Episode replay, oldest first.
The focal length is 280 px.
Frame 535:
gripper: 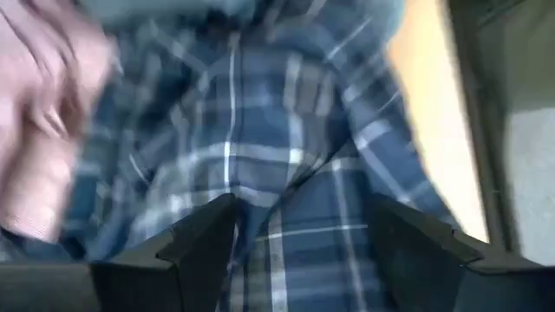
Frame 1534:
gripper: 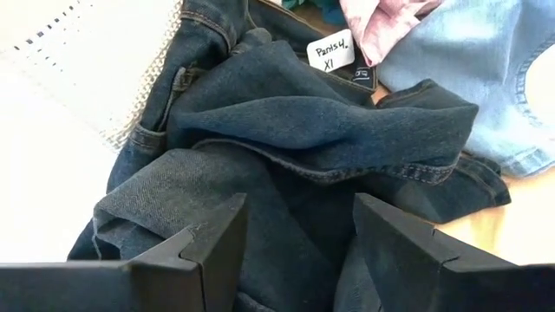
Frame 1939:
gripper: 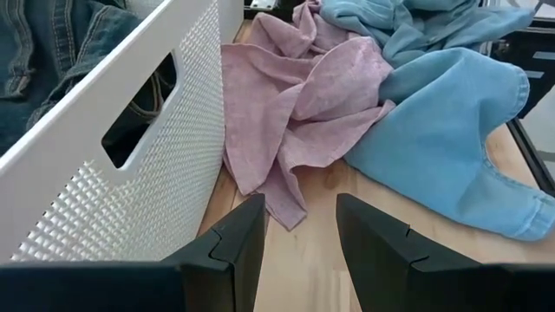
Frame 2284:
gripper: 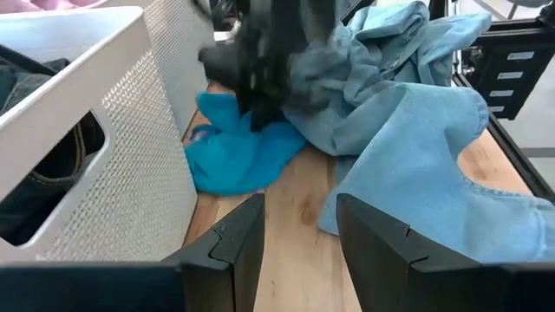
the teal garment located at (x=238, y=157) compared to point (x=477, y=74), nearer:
The teal garment located at (x=238, y=157).
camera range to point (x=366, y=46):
408 millimetres.
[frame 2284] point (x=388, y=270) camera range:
67 millimetres.
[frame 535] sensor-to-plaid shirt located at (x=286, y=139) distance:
108 millimetres.
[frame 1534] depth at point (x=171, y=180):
161 millimetres.
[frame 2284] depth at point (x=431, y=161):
252 millimetres.
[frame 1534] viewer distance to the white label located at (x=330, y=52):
289 millimetres.
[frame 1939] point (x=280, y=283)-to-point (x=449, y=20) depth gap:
121 millimetres.
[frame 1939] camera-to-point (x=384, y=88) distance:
329 millimetres.
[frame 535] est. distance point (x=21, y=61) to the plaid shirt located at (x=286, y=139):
154 millimetres.
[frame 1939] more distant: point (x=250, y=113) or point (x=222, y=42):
Point (x=222, y=42).
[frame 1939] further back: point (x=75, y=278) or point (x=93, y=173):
Point (x=93, y=173).
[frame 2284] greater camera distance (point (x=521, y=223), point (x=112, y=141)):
Point (x=521, y=223).
